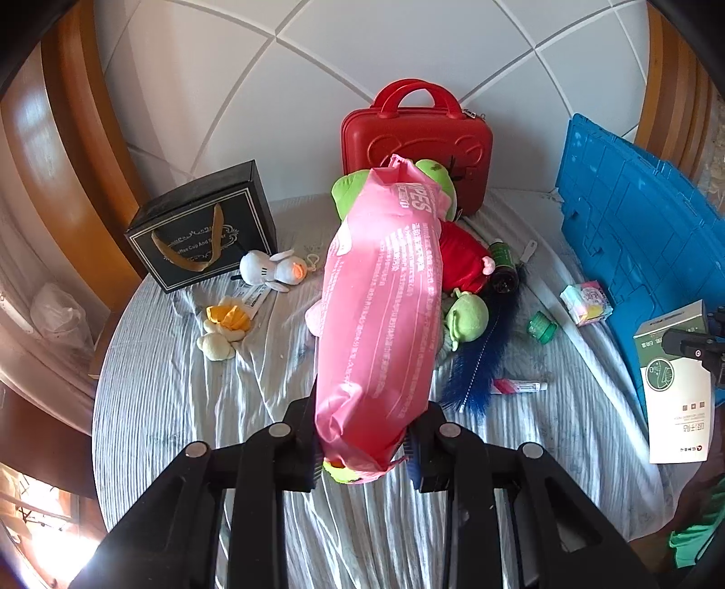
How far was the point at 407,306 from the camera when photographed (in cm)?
9.1

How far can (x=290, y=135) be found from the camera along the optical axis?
553mm

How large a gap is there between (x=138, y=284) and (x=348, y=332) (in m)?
0.87

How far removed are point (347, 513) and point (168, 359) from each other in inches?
15.48

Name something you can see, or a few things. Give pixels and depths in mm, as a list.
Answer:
- black gift bag [204,227]: 432 mm

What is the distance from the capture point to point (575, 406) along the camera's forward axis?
31.3cm

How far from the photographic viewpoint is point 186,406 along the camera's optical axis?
357 millimetres

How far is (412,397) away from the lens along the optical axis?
8.3 cm

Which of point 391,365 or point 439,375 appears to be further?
point 439,375

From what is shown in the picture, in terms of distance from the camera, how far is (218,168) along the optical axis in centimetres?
58.8

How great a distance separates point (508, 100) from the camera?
0.47 metres

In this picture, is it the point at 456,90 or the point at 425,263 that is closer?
the point at 425,263

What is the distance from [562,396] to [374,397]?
406 millimetres

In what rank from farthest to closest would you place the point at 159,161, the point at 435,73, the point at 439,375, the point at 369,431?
the point at 159,161
the point at 435,73
the point at 439,375
the point at 369,431

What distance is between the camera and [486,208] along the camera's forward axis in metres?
0.59

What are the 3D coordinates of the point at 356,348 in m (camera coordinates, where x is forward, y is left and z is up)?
(0.086, 0.002, -0.013)

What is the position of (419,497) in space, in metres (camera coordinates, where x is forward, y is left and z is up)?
(0.275, -0.070, -0.230)

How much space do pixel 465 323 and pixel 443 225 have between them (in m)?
0.14
